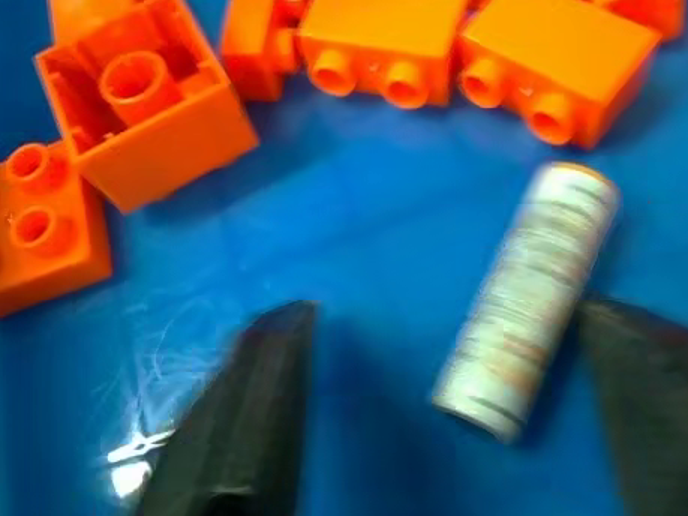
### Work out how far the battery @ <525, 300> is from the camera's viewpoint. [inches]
From where the picture was taken, the battery @ <525, 300> is about 3.8 inches away.

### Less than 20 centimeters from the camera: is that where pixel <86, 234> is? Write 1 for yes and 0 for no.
1

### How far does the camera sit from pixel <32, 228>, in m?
From the lens, pixel <32, 228> is about 0.114 meters away.

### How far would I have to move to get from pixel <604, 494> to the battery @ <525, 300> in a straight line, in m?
The straight-line distance between pixel <604, 494> and the battery @ <525, 300> is 0.032 meters.

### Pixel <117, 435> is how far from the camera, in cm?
The distance from the camera to pixel <117, 435> is 10.8 centimeters.

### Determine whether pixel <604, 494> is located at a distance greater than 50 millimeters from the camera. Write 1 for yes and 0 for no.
1

